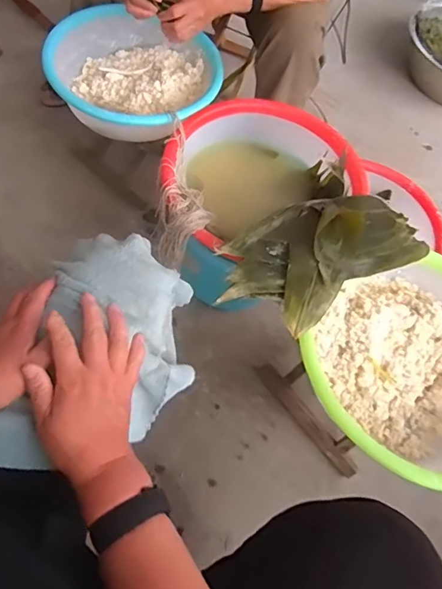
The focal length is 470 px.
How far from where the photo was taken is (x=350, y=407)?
800 mm

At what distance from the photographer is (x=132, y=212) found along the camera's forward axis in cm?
118.4

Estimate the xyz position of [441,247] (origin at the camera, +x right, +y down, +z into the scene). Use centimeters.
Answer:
(50.7, -11.8, 116.6)

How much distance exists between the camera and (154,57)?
41.29 inches

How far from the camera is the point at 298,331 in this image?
2.359 ft

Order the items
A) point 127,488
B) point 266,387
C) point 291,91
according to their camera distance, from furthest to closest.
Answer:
point 266,387
point 291,91
point 127,488

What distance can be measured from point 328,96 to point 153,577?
4.634ft

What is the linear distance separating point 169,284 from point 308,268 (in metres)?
0.267

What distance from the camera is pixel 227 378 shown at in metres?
1.063

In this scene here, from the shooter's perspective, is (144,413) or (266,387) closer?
(144,413)

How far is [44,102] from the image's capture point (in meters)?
1.281

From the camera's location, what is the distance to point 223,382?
41.72 inches

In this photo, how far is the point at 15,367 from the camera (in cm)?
46.2

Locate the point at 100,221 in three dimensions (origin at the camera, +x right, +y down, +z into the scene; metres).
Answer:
(-0.314, -0.192, 1.187)

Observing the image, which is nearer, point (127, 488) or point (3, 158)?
point (127, 488)

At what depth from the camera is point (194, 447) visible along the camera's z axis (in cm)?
95.2

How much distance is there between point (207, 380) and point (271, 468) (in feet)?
0.697

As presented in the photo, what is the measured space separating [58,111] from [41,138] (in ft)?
0.494

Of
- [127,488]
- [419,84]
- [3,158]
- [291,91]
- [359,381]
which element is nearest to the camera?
[127,488]

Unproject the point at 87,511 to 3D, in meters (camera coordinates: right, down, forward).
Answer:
(-0.118, 0.187, 0.431)

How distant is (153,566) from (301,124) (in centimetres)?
79.7

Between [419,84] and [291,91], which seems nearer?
[291,91]

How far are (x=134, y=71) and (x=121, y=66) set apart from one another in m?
0.044
